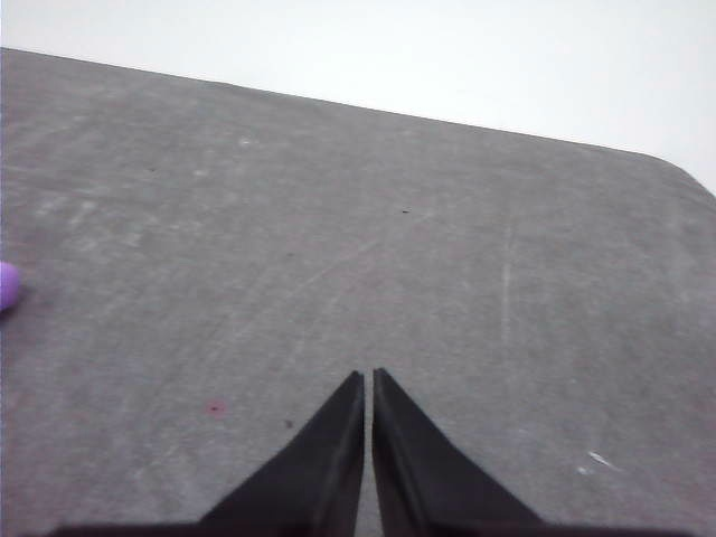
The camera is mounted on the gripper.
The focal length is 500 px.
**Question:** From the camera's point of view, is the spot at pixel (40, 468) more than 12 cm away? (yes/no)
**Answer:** Yes.

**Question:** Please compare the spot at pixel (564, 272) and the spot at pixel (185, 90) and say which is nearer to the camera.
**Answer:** spot at pixel (564, 272)

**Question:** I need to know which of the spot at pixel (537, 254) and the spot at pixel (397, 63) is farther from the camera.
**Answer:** spot at pixel (397, 63)

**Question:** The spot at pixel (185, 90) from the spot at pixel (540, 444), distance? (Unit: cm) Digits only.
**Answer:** 58.8

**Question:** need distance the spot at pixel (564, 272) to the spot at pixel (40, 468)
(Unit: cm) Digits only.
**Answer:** 36.2

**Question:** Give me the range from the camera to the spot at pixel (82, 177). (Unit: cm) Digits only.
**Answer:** 41.9

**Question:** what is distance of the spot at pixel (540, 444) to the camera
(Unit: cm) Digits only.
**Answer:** 26.0

